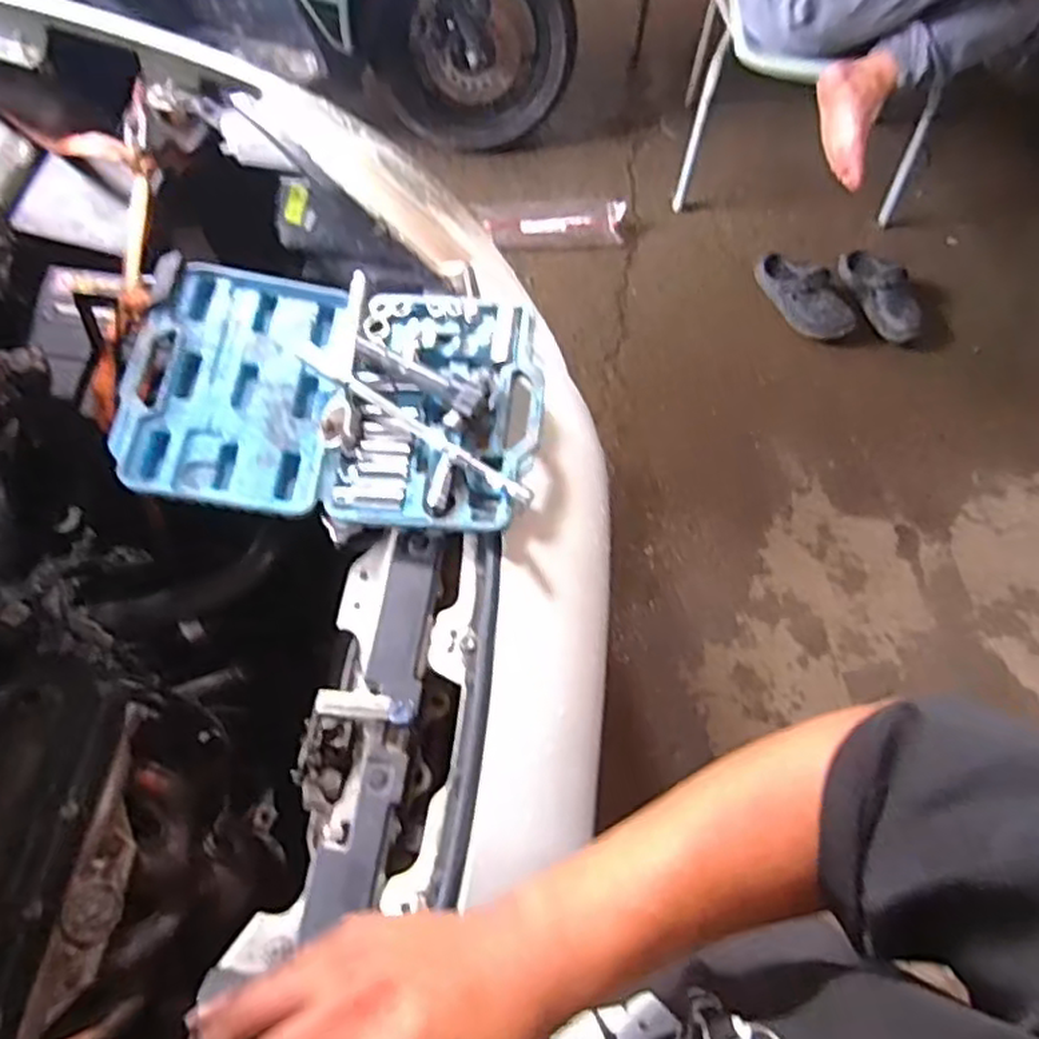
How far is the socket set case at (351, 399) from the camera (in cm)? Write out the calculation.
Edges: (123, 368), (540, 424)
Actual size ~ 41.1 cm
Size in pixels = sqrt((540 - 123)**2 + (424 - 368)**2) = 421 px
Focal length ~ 750 px
Depth = focal length * actual size / size in pixels = 750 * 41.1 / 421 = 73.2 cm
